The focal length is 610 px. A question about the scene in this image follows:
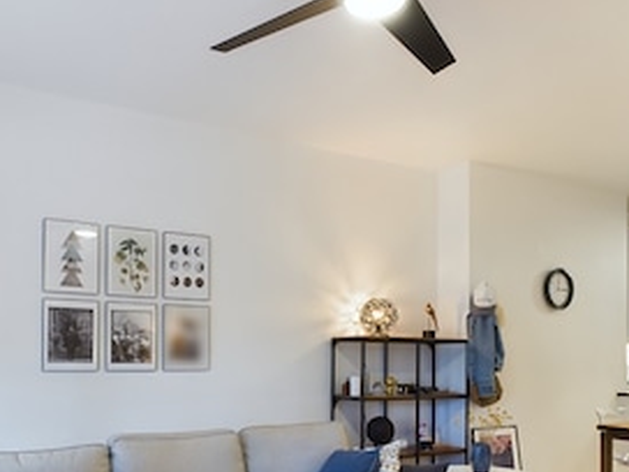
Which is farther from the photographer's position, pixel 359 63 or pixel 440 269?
pixel 440 269

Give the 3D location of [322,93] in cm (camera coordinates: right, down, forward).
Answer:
(2, -78, 384)

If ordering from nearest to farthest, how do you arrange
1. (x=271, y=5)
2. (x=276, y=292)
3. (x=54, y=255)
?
(x=271, y=5) < (x=54, y=255) < (x=276, y=292)

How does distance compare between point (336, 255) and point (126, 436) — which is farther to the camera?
point (336, 255)

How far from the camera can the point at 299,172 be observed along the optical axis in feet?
15.1

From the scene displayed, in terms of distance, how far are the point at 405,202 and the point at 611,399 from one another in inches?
114

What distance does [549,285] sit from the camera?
561 cm

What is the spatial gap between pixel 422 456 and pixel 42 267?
3052 mm

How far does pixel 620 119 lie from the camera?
4.42 meters

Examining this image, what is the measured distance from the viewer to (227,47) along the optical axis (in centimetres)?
267

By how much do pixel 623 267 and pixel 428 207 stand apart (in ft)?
7.48

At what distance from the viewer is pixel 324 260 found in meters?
4.63

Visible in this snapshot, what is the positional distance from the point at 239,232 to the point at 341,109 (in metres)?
1.01

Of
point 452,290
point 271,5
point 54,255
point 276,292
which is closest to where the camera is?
point 271,5

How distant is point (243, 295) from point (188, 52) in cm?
157

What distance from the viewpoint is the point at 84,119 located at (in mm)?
3756

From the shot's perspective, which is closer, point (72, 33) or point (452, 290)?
point (72, 33)

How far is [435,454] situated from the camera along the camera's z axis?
457 cm

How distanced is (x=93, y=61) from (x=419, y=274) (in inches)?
119

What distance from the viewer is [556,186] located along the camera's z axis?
585 cm

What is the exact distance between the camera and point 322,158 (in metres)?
4.77

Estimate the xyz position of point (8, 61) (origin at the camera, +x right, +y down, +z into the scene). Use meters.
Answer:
(-1.63, -0.88, 3.31)

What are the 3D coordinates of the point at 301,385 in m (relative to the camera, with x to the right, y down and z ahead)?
(-0.10, 1.10, 4.29)
